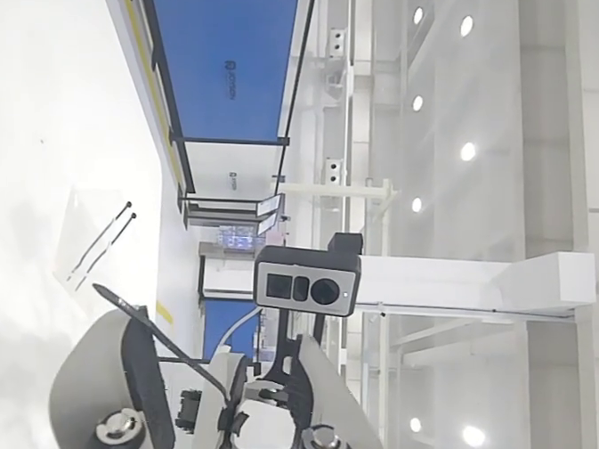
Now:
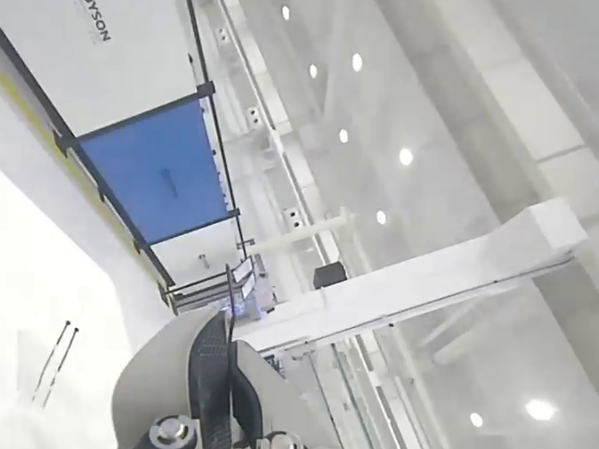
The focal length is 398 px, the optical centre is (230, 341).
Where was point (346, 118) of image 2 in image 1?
[429, 84]
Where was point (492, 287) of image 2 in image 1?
[488, 314]
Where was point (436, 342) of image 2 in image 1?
[413, 344]
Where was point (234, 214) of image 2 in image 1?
[283, 142]
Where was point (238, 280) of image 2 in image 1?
[259, 213]
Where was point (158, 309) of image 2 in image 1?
[174, 213]
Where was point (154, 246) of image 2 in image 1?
[189, 143]
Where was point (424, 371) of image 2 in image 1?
[391, 367]
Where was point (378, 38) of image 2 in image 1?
[500, 8]
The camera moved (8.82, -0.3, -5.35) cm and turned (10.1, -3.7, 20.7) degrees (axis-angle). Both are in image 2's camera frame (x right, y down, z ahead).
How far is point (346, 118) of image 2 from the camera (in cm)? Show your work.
Same point in image 1: (429, 84)
Lens distortion: small
Corrected for the turn = (429, 84) rotated by (-10.1, 3.7, -20.7) degrees = (354, 116)
Disparity in x = 354 - 346 = 8 px, too small to triangulate
Depth: about 543.3 cm
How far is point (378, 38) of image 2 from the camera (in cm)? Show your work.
Same point in image 1: (500, 8)
Lens distortion: small
Corrected for the turn = (500, 8) rotated by (-10.1, 3.7, -20.7) degrees = (387, 37)
Disparity in x = 387 - 378 = 9 px, too small to triangulate
Depth: about 459.5 cm
